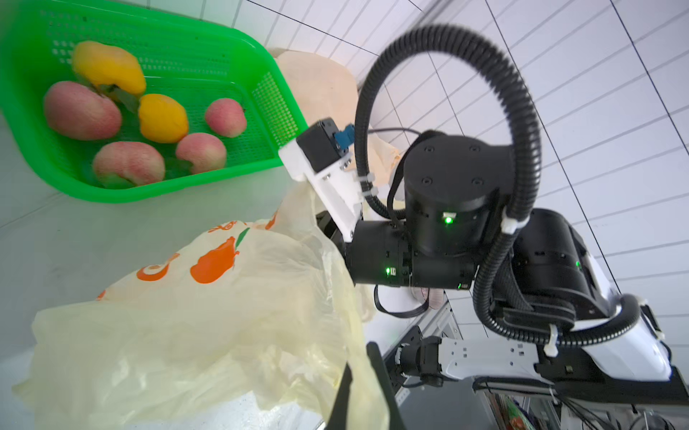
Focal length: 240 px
* **pixel 631,331 / the green basket near 167,187 distance:** 20 in.
* **camera distance pixel 543,63 minus pixel 116,201:** 10 in.
* **camera depth of the green basket near 167,187:** 12 in.
* **distance between pixel 192,74 and pixel 573,202:** 34 in.
* **pixel 631,331 depth estimate:** 8 in.
* **range to pixel 573,202:** 22 in.
